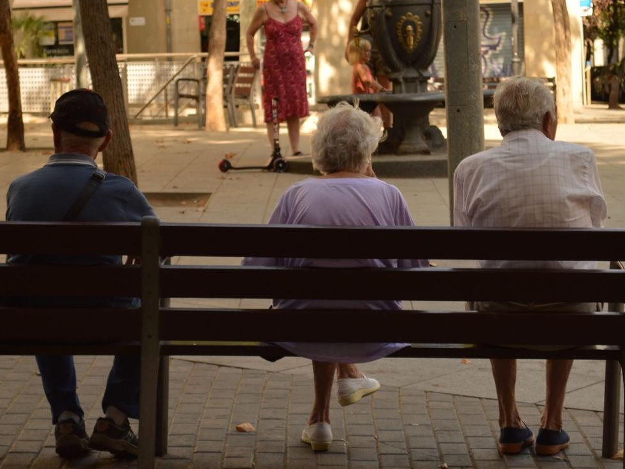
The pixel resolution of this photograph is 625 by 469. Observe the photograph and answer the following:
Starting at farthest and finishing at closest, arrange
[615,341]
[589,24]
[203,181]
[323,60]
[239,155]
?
[589,24] → [323,60] → [239,155] → [203,181] → [615,341]

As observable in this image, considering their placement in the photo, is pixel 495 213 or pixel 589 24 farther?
pixel 589 24

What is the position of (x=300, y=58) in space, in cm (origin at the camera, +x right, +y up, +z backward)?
(-14, 196, -1456)

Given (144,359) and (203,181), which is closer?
(144,359)

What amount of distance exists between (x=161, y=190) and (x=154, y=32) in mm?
25918

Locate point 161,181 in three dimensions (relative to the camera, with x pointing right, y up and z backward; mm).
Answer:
(-1599, 557, -13780)

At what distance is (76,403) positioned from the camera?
16.2 feet

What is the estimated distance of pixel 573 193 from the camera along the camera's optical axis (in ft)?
15.8

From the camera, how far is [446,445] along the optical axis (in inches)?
201

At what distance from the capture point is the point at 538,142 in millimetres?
4905

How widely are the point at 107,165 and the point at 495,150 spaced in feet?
22.2

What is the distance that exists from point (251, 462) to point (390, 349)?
73 cm

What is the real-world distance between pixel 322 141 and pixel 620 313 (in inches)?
51.3

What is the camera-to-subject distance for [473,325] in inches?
176

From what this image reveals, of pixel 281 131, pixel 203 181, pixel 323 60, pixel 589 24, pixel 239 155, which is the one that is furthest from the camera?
pixel 589 24

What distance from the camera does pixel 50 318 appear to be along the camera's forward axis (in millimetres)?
4493

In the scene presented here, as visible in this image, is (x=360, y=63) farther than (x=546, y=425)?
Yes

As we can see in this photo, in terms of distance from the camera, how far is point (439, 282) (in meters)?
4.38

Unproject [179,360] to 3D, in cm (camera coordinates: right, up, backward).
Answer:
(-68, -65, -667)

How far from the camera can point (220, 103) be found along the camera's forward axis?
23297mm

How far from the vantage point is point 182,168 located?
15.4 m

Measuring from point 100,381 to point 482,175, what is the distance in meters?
2.30

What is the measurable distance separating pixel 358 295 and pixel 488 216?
0.78m
